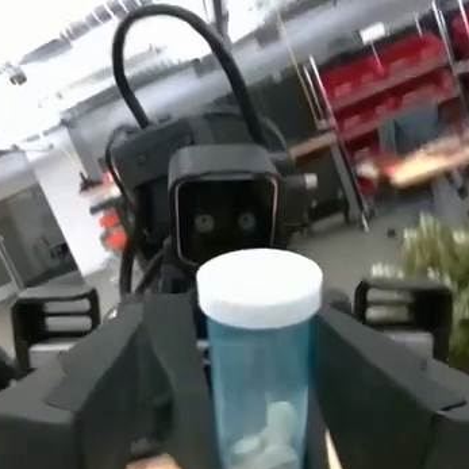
Query: What vertical correction in the tool frame aligns the tool tip with the white cap (centimetres)? Just the number. Use signs: + is up.
Result: 1.7
Query: How far left or right should I steer the arm to line up with the white cap (centimetres)? Just the number. Use signs: + is right.
Result: 0.6
